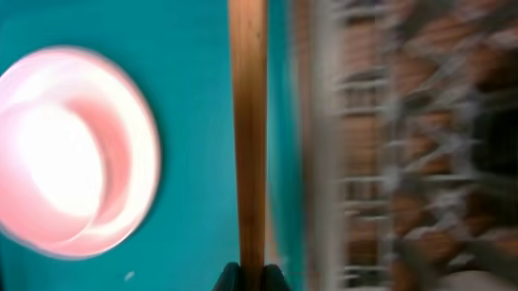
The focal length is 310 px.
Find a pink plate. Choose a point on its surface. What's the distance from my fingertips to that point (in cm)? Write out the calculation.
Where the fingertips would meet: at (250, 281), depth ≈ 9.5 cm
Pink plate: at (63, 150), depth ≈ 27.5 cm
Ahead = object depth − fingertip depth = 27.5 − 9.5 = 18.0 cm
Right of the fingertips ≈ -16.8 cm
Down from the fingertips ≈ -5.1 cm
Total distance = √(ahead² + right² + down²) = √(18.0² + (-16.8)² + (-5.1)²) = 25.1 cm
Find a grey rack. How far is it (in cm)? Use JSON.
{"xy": [405, 142], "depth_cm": 23.4}
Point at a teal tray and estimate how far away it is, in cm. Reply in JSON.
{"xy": [187, 265], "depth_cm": 28.4}
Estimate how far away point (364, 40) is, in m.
0.23
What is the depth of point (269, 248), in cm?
26.5
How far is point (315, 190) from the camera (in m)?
0.25
